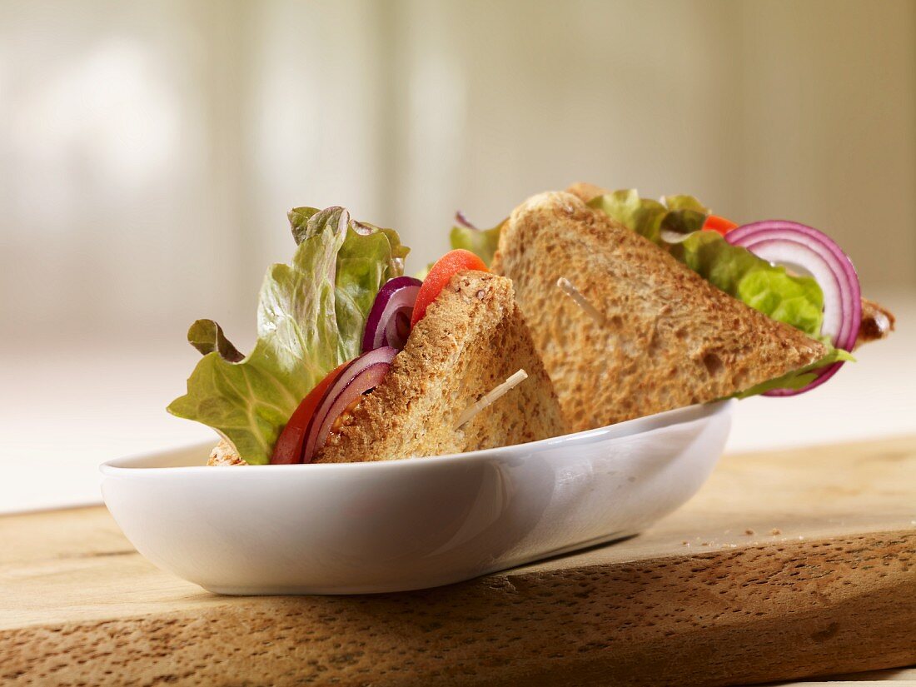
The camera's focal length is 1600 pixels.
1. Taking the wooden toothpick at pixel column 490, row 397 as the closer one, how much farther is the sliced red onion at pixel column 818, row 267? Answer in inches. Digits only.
4.7
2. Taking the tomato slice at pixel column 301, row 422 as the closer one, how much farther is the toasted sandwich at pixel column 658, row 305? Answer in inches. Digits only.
4.7
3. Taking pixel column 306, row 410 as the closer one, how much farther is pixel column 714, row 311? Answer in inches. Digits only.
4.5
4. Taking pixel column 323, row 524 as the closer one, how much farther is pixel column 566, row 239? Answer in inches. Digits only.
6.1
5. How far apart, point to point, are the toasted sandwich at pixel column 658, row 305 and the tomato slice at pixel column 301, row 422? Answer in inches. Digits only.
6.6
